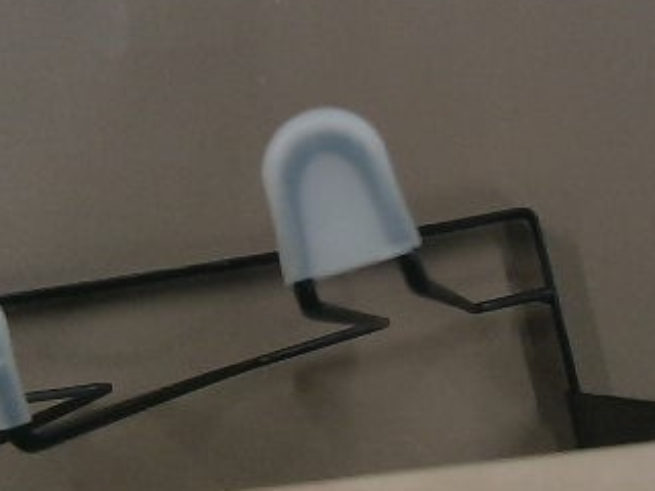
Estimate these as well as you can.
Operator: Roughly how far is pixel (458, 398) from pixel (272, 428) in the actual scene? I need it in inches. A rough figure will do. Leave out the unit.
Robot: 2
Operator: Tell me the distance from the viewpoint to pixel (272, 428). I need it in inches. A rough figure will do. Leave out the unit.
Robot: 12
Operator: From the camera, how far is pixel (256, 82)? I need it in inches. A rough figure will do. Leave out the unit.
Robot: 12
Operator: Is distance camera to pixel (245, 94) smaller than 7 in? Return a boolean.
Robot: False
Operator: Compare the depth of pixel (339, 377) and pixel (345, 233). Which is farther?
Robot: pixel (339, 377)
